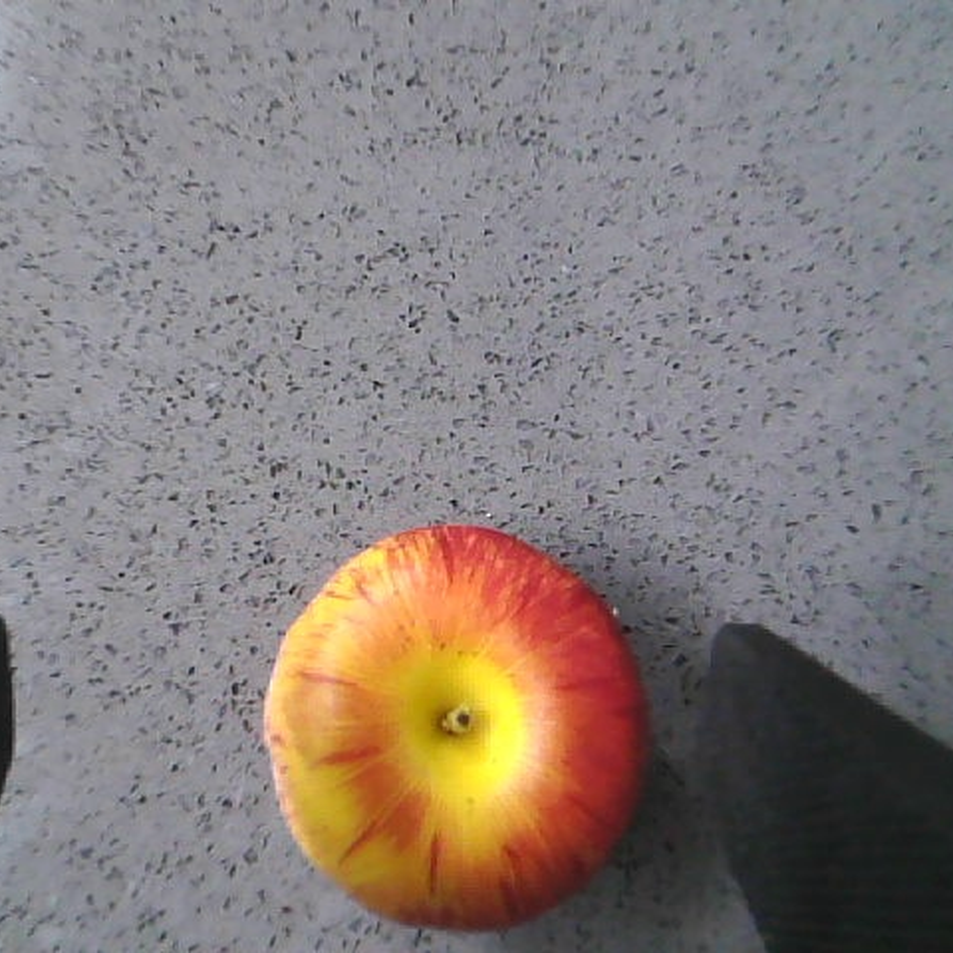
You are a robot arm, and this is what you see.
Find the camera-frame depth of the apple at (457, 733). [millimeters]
169 mm.
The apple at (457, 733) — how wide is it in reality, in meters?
0.066 m.
